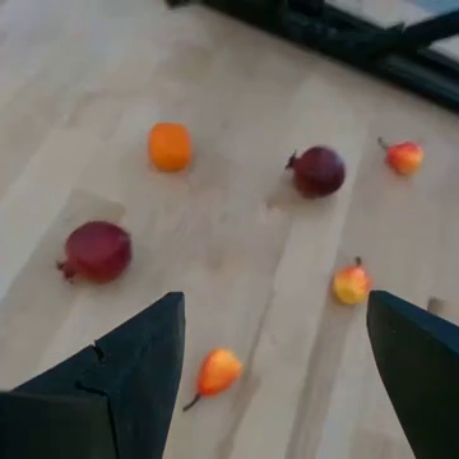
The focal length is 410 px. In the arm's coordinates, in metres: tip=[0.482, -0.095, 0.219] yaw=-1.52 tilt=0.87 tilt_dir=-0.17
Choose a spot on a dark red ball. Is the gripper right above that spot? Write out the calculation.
Dark red ball: at (97, 250)
Going straight down, the gripper lands at: (176, 401)
Offset right in the image ≈ -0.066 m
Offset up in the image ≈ 0.094 m
Image right, in the arm's axes = (cos(yaw), sin(yaw)) = (cos(-1.52), sin(-1.52)) = (0.051, -0.999)
Image up, in the arm's axes = (-sin(yaw), cos(yaw)) = (0.999, 0.051)
Move = offset right × image right + offset up × image up = -0.066 × (0.051, -0.999) + 0.094 × (0.999, 0.051) = (0.091, 0.071) m
Goal = tip + move = (0.482, -0.095) + (0.091, 0.071) = (0.573, -0.024) m
Distance to move = √(0.091² + 0.071²) = 0.115 m
Lined up (within 0.02 m)? 0.115 ≥ 0.02, so no
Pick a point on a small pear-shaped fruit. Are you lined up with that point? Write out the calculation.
Small pear-shaped fruit: at (216, 374)
Going straight down, the gripper lands at: (176, 401)
Offset right in the image ≈ 0.025 m
Offset up in the image ≈ 0.016 m
Image right, in the arm's axes = (cos(yaw), sin(yaw)) = (cos(-1.52), sin(-1.52)) = (0.051, -0.999)
Image up, in the arm's axes = (-sin(yaw), cos(yaw)) = (0.999, 0.051)
Move = offset right × image right + offset up × image up = 0.025 × (0.051, -0.999) + 0.016 × (0.999, 0.051) = (0.017, -0.024) m
Goal = tip + move = (0.482, -0.095) + (0.017, -0.024) = (0.499, -0.119) m
Distance to move = √(0.017² + (-0.024)²) = 0.029 m
Lined up (within 0.02 m)? 0.029 ≥ 0.02, so no
